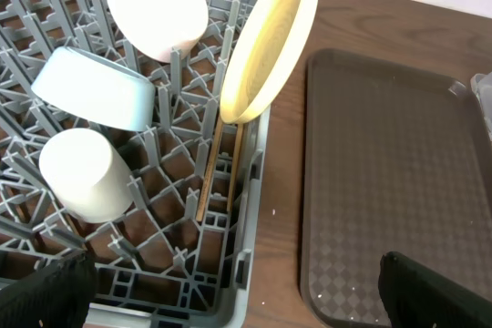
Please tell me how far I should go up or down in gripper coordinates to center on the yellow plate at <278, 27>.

Shift 64 mm up.

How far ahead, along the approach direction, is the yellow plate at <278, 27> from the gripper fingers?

Something like 299 mm.

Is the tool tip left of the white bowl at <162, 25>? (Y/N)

N

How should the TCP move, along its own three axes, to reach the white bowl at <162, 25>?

Go 76 mm left, 67 mm up and 272 mm forward.

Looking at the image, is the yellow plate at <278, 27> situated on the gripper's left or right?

That's right.

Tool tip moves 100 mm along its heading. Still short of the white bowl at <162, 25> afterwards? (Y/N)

Y

